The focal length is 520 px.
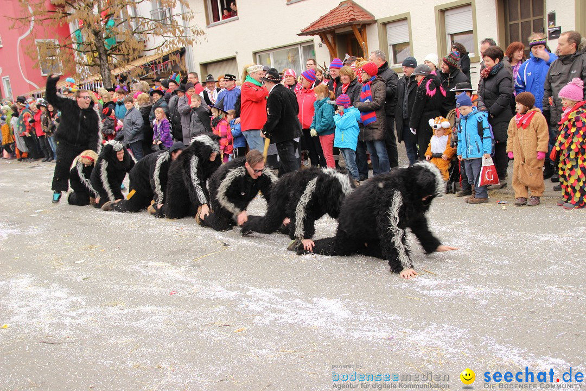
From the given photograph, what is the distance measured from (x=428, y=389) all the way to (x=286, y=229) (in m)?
3.78

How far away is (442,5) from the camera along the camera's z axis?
45.7 ft

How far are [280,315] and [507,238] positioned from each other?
290 centimetres

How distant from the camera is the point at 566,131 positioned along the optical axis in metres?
6.65

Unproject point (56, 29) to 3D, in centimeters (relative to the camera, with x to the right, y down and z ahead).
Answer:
(-1403, -982, 3053)

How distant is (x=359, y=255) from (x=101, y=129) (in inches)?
260

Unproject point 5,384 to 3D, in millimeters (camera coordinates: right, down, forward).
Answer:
(-1982, 1305, 3557)

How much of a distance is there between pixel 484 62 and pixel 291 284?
549 centimetres

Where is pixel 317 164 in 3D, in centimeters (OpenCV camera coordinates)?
(51, -65, 1075)

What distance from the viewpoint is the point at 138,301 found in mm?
4812

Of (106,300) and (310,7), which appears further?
(310,7)

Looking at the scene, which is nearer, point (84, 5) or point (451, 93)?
point (451, 93)

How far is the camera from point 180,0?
65.5 ft

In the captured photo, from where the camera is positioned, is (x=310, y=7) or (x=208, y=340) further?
(x=310, y=7)

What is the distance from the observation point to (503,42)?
42.2 feet

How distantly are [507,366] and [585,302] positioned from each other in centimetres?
121

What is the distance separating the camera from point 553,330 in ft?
11.9

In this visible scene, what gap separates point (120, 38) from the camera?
23.9m

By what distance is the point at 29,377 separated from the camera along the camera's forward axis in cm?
363

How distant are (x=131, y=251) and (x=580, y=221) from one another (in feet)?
17.7

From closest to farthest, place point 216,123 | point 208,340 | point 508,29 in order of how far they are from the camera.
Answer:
1. point 208,340
2. point 216,123
3. point 508,29

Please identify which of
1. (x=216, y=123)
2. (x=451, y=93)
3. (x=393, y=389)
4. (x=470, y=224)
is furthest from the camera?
(x=216, y=123)

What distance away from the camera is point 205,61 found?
22062 mm
